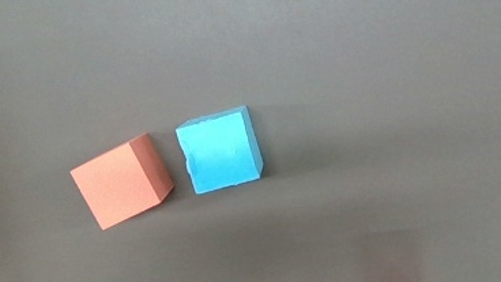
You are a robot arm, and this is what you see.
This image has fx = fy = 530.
Suppose someone rolled the sky-blue block @ (218, 143) directly at the orange block @ (121, 184). Would it head toward the left or right of the photo?
=> Left
If I drag the orange block @ (121, 184) straight away from the sky-blue block @ (218, 143), which way does it move in the image, right or left?
=> Left
